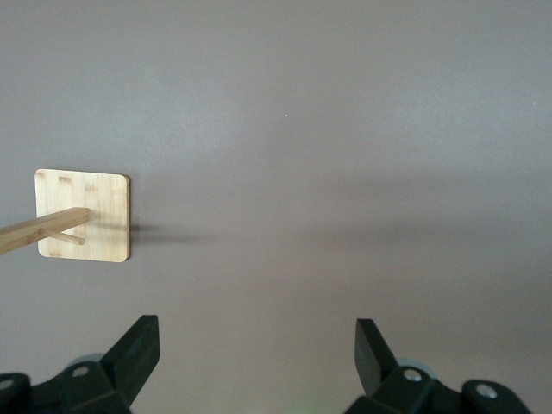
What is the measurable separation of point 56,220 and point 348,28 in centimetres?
55.7

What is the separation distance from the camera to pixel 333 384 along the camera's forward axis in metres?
0.670

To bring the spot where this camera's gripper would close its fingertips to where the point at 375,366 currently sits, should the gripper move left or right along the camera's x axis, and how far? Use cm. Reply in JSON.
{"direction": "right", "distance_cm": 4.5}

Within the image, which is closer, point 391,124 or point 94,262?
point 391,124

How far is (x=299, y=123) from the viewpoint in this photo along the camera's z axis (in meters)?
0.581

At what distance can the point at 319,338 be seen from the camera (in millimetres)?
652

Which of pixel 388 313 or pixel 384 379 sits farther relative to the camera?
pixel 388 313

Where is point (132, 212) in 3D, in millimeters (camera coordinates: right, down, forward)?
(-265, 3, 604)

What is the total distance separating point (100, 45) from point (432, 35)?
1.828 feet

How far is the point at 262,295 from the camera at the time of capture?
635mm

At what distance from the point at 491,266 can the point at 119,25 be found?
79.1cm

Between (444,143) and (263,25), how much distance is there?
0.373 meters

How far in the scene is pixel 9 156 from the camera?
58.3 centimetres

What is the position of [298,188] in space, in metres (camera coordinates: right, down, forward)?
(0.036, -0.040, 0.600)

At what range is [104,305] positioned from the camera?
635mm

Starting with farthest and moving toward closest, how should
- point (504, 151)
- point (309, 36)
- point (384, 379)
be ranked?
1. point (504, 151)
2. point (309, 36)
3. point (384, 379)

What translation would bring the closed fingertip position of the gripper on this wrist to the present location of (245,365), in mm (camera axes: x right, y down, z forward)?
(-56, 245, 496)

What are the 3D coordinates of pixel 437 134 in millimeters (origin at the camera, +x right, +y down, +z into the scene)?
(281, -134, 587)

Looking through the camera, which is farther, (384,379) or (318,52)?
(318,52)

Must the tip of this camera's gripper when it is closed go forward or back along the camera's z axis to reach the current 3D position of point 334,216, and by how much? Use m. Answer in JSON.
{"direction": "forward", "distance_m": 0.446}

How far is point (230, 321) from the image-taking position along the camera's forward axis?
64.4 cm

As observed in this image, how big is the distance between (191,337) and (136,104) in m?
0.443

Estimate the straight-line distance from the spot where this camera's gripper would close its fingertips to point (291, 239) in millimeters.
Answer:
453

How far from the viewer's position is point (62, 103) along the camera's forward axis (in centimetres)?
56.9

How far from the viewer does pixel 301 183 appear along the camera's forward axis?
599mm

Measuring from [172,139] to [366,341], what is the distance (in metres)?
0.532

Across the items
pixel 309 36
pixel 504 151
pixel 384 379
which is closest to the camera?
pixel 384 379
